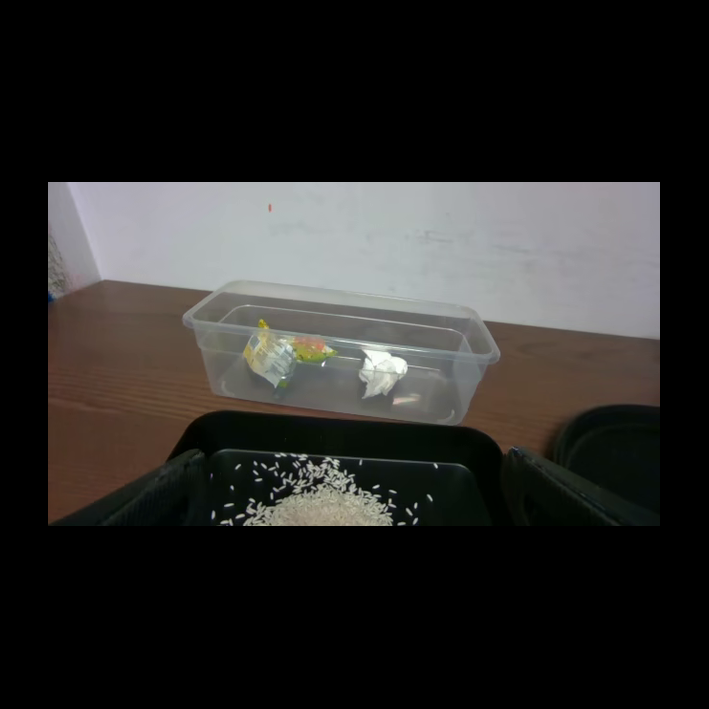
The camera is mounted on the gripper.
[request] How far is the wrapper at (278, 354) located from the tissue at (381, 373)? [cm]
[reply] Approximately 10.5 cm.
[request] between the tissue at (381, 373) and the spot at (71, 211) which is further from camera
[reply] The spot at (71, 211).
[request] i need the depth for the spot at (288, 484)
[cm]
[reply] Approximately 26.7 cm.
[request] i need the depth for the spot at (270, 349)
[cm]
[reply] Approximately 30.8 cm.
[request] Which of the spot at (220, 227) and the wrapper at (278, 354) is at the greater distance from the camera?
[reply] The spot at (220, 227).
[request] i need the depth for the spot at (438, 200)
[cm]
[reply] Approximately 51.4 cm.
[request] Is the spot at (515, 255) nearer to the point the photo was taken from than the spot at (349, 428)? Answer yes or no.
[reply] No.
